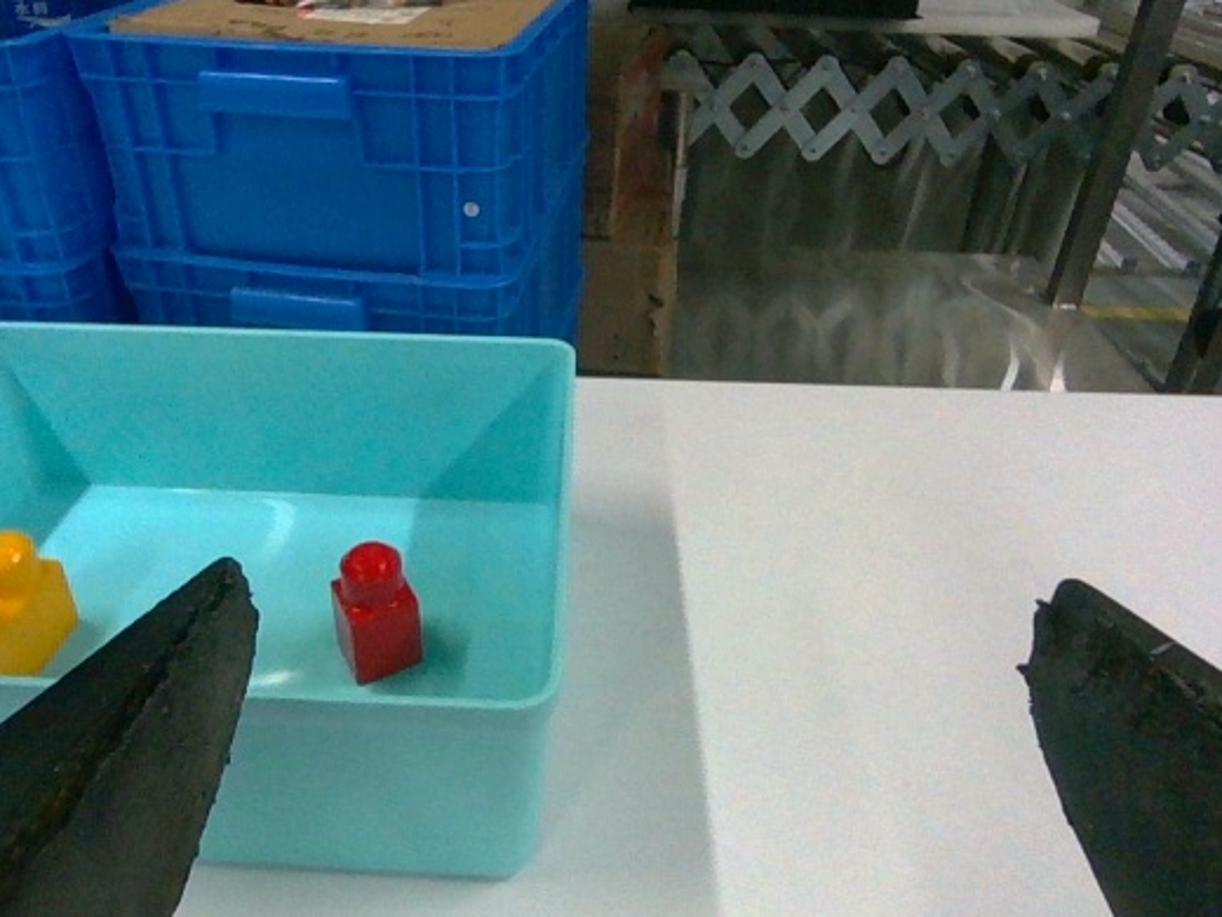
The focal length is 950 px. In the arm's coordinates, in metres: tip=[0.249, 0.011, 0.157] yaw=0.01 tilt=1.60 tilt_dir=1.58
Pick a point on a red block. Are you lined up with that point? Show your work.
Red block: at (377, 612)
Going straight down, the gripper lands: below the picture
Error right in the picture ≈ -0.081 m
Error up in the picture ≈ 0.223 m
Picture right, in the arm's axes = (cos(yaw), sin(yaw)) = (cos(0.01), sin(0.01)) = (1.000, 0.010)
Picture up, in the arm's axes = (-sin(yaw), cos(yaw)) = (-0.010, 1.000)
Move = error right × picture right + error up × picture up = -0.081 × (1.000, 0.010) + 0.223 × (-0.010, 1.000) = (-0.083, 0.222) m
Target = tip + move = (0.249, 0.011) + (-0.083, 0.222) = (0.166, 0.233) m
Distance to move = √((-0.083)² + 0.222²) = 0.237 m
Lined up (within 0.02 m)? 0.237 ≥ 0.02, so no
